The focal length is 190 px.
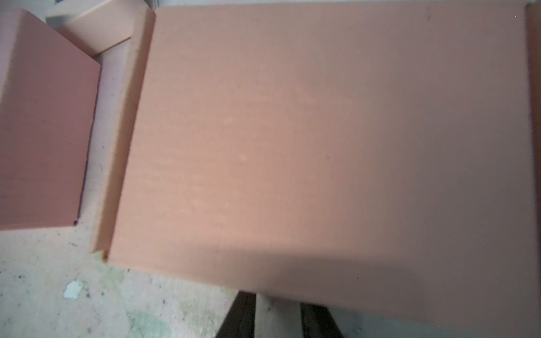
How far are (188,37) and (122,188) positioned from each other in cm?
6.9

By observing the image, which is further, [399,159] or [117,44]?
[117,44]

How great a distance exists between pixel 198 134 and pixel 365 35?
0.078 m

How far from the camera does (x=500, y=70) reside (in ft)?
0.227

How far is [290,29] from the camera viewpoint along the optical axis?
82mm

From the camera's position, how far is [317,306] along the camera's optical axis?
7.2 cm

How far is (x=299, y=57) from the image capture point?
3.12 inches

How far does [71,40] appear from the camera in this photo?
0.122 metres

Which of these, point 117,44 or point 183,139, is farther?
point 117,44

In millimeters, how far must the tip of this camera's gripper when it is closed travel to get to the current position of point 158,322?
73

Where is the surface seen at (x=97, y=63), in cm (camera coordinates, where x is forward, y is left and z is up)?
(13.1, 12.2, 7.3)

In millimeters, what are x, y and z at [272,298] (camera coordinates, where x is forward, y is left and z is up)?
(103, 2, -61)

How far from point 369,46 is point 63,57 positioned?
0.166 meters

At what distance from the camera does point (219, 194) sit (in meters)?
0.072

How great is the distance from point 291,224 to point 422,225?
42 millimetres

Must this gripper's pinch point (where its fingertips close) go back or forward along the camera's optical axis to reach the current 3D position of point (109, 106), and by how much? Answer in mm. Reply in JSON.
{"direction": "forward", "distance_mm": 36}

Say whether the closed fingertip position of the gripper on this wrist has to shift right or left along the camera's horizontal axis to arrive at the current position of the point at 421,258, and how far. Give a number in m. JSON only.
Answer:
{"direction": "right", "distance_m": 0.047}

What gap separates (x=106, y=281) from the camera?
116mm

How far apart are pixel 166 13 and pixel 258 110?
2.62 inches

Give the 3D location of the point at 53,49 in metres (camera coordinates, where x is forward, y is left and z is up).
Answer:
(0.107, 0.124, 0.067)

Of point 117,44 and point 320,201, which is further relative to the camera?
point 117,44

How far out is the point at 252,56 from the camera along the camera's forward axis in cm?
8.2

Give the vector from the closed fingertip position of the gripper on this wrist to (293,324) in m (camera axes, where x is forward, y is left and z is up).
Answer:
(0.005, -0.011, -0.021)

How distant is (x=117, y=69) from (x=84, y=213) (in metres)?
0.094

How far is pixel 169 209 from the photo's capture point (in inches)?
2.89
